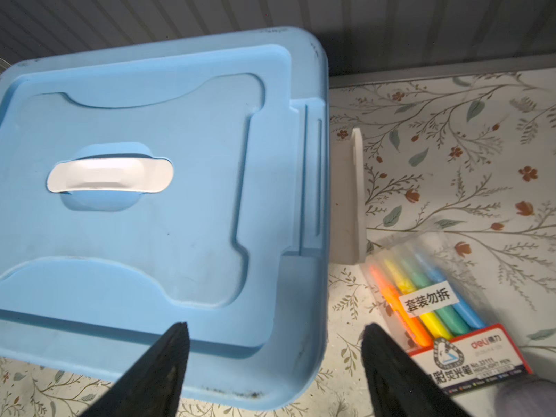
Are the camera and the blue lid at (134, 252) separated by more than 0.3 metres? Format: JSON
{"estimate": false}
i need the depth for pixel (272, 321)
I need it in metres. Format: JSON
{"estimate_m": 0.122}
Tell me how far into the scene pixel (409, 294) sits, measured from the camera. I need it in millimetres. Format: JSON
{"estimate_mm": 246}
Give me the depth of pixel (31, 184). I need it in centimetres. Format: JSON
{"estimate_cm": 18.4}
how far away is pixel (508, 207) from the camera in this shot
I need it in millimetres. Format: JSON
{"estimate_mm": 258}
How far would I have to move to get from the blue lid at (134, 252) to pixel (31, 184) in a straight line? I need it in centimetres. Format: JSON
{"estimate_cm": 11.7}
